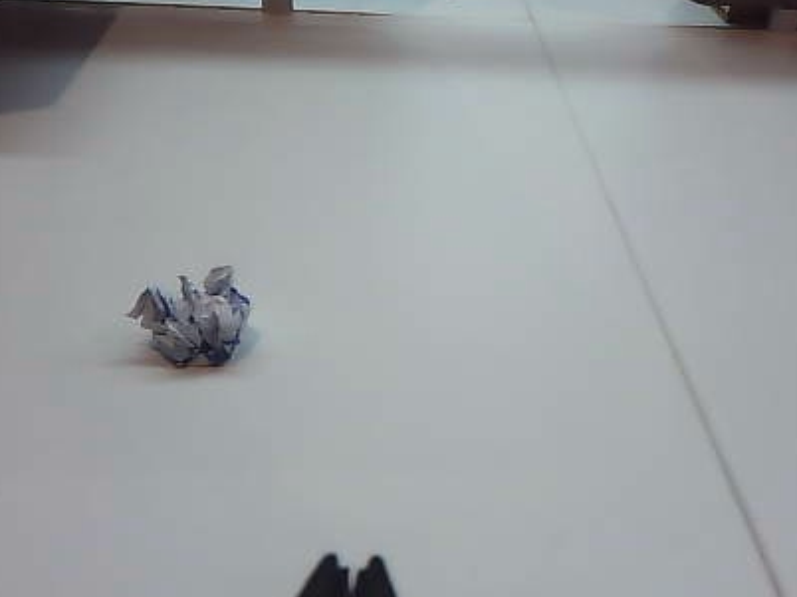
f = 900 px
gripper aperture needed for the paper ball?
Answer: About 3.9 centimetres
